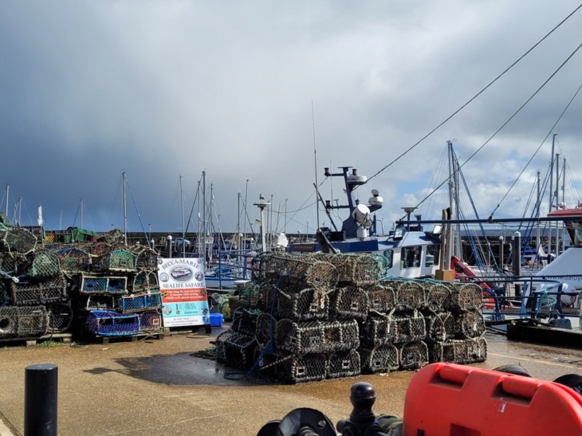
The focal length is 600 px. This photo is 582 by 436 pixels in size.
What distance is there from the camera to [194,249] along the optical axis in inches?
1946

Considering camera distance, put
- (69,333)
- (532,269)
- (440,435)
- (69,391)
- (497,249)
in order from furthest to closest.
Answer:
(497,249), (532,269), (69,333), (69,391), (440,435)

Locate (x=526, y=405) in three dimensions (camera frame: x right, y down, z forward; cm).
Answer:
(126, 100, 317)

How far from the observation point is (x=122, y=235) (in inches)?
714

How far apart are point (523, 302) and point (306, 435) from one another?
46.8 feet

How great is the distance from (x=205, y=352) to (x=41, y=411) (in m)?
6.50

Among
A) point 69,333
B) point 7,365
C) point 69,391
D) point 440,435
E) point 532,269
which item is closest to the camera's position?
point 440,435

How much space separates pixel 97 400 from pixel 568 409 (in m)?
6.17

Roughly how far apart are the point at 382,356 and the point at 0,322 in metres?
7.45

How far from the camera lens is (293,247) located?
763 inches

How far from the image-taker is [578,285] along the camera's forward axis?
69.2 feet

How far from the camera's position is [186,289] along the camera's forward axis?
1433cm

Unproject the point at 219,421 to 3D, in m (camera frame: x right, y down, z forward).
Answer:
(-0.81, 2.30, 6.71)

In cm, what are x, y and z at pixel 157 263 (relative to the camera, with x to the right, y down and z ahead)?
(-315, 106, 1399)

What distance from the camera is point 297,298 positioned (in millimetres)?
9070

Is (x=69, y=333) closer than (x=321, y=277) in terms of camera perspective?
No

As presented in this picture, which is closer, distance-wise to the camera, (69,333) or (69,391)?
(69,391)

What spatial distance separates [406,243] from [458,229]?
16102 millimetres

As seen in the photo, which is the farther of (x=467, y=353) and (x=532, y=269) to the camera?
(x=532, y=269)

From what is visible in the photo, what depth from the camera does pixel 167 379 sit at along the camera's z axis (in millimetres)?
9031

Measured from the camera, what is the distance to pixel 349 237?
1981 centimetres

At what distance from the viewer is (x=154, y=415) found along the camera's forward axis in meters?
6.96

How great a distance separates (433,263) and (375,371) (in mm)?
10004
